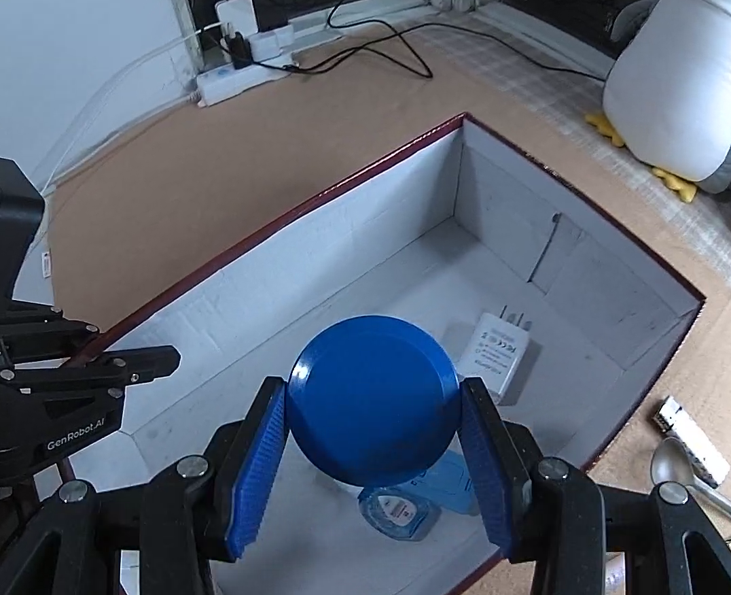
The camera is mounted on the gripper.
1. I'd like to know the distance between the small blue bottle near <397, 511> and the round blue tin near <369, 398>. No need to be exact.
That's roughly 134 millimetres.
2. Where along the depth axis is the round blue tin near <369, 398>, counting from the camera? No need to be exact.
The camera is 113 millimetres from the round blue tin near <369, 398>.
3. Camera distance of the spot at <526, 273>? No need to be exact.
I'd say 293 millimetres.
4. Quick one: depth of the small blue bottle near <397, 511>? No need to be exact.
Its depth is about 211 millimetres.
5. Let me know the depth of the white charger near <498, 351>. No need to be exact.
About 249 millimetres.
